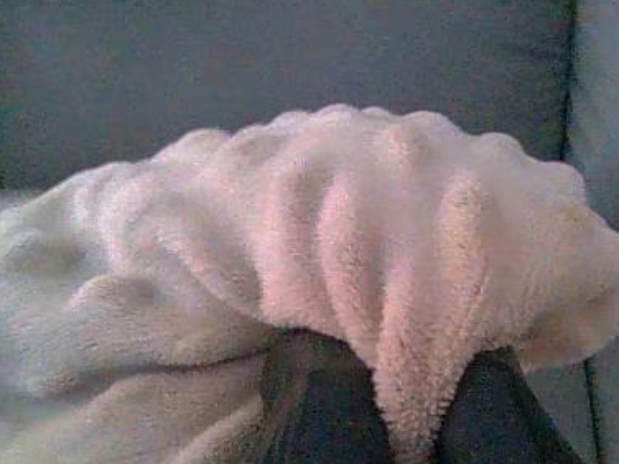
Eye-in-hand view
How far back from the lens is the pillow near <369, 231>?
8.4 cm.
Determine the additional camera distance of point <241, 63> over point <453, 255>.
45.5 cm.
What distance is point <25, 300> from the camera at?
11.2 cm.
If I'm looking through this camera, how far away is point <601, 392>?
39.0 cm.
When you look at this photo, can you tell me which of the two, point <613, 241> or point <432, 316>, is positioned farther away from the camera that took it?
Point <613, 241>.
